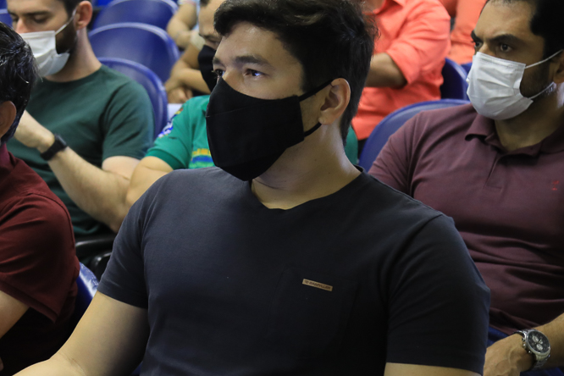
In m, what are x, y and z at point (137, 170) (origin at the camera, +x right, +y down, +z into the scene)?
(-0.35, -0.04, 2.48)

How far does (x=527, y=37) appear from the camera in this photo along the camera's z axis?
2162mm

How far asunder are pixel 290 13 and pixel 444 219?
348 millimetres

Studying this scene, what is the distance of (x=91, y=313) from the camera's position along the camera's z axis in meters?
1.56

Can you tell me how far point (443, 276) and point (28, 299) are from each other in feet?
2.48

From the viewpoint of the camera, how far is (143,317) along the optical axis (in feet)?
5.07

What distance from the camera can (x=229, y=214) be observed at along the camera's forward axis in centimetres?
146

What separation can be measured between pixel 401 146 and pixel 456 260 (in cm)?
105

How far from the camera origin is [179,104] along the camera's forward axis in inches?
153

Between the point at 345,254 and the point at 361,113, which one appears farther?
the point at 361,113

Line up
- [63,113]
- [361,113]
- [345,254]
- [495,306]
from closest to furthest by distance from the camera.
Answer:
[345,254] → [495,306] → [63,113] → [361,113]

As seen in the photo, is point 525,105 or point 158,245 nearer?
point 158,245

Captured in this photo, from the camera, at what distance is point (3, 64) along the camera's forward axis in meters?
1.88

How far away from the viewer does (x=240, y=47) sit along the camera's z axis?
1.46 metres

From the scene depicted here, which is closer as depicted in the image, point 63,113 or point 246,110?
point 246,110

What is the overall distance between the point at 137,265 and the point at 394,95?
224 centimetres

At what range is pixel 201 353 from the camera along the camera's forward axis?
4.62ft

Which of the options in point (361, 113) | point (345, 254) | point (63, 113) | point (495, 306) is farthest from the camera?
point (361, 113)

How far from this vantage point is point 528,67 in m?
2.15

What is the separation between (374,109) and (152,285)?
231 centimetres

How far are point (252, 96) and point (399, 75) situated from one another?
216 centimetres

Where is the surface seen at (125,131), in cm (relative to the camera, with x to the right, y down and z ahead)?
(-42, -15, 271)

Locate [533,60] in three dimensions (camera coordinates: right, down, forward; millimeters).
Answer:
(498, -253, 2153)
